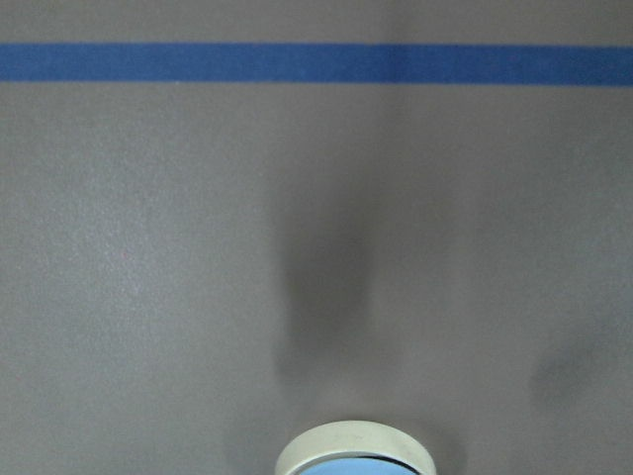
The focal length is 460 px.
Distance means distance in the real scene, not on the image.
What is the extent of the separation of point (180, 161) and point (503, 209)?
10.6 centimetres

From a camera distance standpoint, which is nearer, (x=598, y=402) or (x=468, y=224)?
(x=468, y=224)

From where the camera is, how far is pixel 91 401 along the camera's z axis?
0.194 m

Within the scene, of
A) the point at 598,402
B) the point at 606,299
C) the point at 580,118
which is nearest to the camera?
the point at 580,118

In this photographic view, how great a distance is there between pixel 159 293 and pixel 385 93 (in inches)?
4.16

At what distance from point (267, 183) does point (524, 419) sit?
0.466 ft

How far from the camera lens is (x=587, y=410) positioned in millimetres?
185

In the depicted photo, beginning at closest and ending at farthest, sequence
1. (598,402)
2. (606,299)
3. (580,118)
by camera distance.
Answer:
(580,118) < (606,299) < (598,402)

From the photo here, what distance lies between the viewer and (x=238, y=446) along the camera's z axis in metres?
0.201

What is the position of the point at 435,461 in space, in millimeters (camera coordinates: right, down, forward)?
(52, 97, 200)

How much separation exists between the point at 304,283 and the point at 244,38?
0.082m

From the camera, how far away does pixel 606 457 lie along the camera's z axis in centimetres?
19.5

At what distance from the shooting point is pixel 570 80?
13.2cm

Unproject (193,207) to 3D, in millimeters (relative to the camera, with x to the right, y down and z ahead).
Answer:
(-41, -11, 154)

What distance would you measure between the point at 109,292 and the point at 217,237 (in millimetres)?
48

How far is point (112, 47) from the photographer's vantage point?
0.133m

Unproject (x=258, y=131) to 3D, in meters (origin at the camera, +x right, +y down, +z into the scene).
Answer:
(-0.018, -0.033, 0.142)

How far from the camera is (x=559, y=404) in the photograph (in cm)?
18.4

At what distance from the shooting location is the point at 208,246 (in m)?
0.160

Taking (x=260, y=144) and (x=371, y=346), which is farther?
(x=371, y=346)

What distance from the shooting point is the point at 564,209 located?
0.488ft

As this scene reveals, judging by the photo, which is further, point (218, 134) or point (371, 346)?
point (371, 346)

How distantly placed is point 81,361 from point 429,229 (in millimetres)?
146
